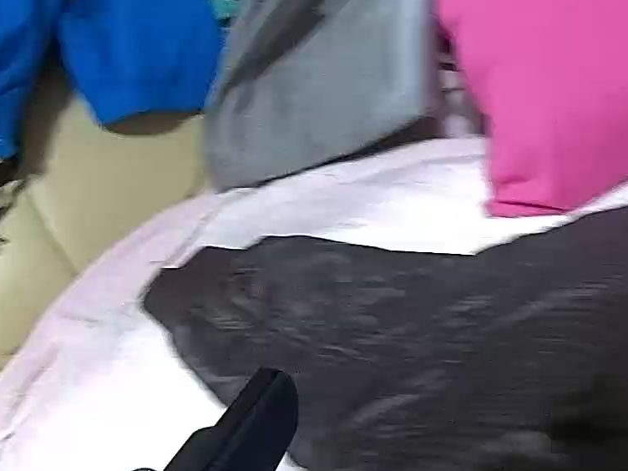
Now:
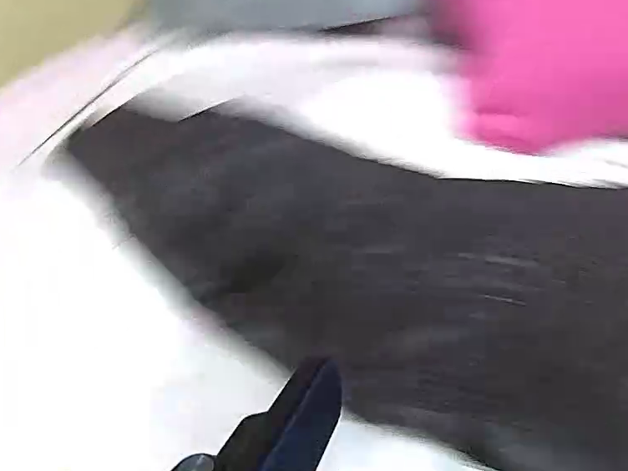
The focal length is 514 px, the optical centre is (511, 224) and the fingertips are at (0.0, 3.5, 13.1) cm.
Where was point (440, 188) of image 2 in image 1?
[452, 263]
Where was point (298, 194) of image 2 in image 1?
[322, 300]
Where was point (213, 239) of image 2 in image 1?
[251, 353]
